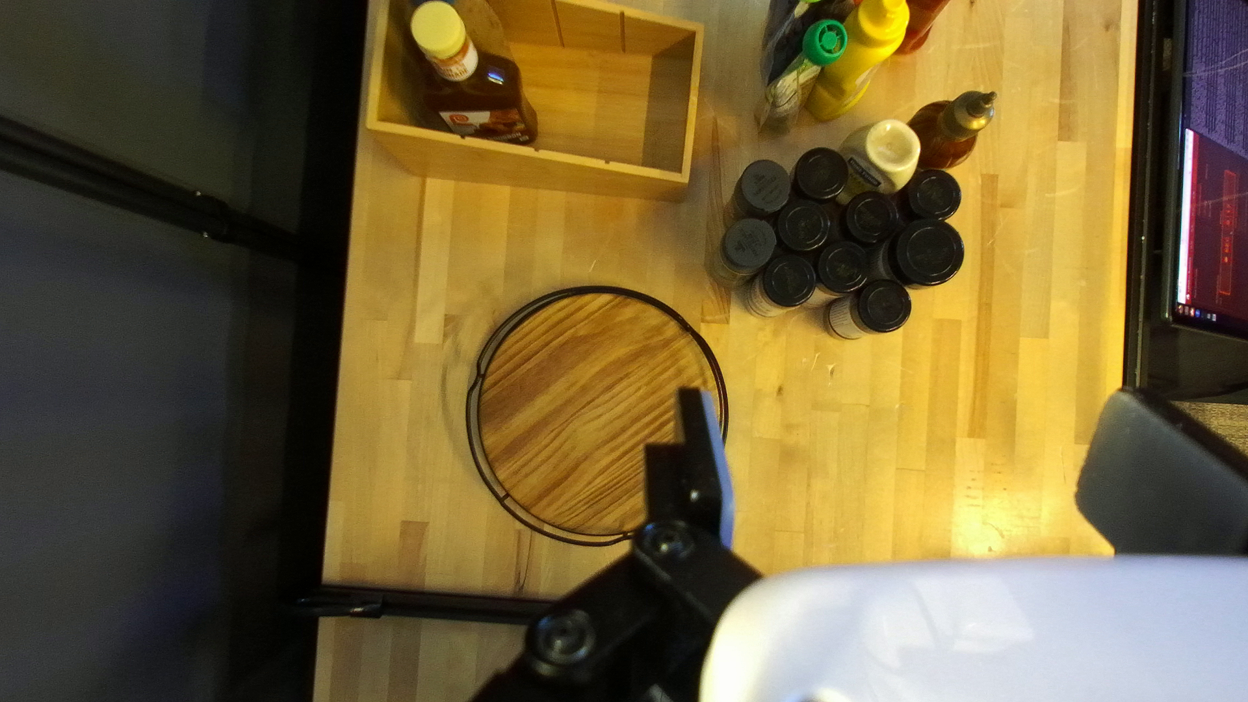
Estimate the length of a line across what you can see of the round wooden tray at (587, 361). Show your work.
True size ~ 24.4 cm
Edge pixels: (500, 501), (674, 312)
Size in the image = sqrt((674 - 500)**2 + (501 - 312)**2) = 257 px
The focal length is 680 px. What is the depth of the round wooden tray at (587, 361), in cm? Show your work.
Distance from the camera = focal length * true size / size in the image = 680 * 24.4 / 257 = 64.6 cm
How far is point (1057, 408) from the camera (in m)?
0.665
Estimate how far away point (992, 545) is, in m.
0.665
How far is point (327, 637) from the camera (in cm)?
66.9
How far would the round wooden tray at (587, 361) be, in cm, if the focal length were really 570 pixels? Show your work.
Distance from the camera = focal length * true size / size in the image = 570 * 24.4 / 257 = 54.1 cm
